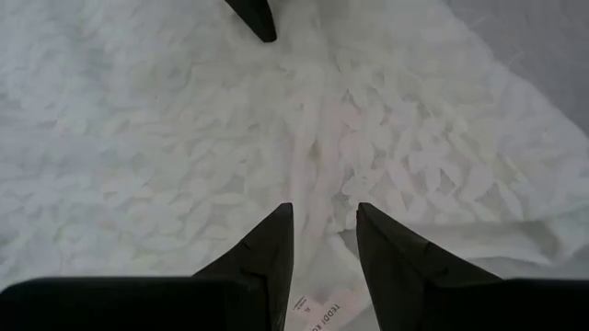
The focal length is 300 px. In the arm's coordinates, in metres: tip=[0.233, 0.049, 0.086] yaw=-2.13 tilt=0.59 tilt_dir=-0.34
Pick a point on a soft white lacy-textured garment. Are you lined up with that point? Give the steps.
Soft white lacy-textured garment: at (179, 125)
Going straight down, the gripper lands at: (333, 223)
Gap right in the picture ~ -0.107 m
Gap up in the picture ~ 0.069 m
Picture right, in the arm's axes = (cos(yaw), sin(yaw)) = (cos(-2.13), sin(-2.13)) = (-0.531, -0.848)
Picture up, in the arm's axes = (-sin(yaw), cos(yaw)) = (0.848, -0.531)
Move = gap right * picture right + gap up * picture up = -0.107 * (-0.531, -0.848) + 0.069 * (0.848, -0.531) = (0.115, 0.054) m
Goal = tip + move = (0.233, 0.049) + (0.115, 0.054) = (0.348, 0.103) m
Length of the move = sqrt(0.115**2 + 0.054**2) = 0.127 m
Lined up (within 0.02 m)? 0.127 >= 0.02, so no
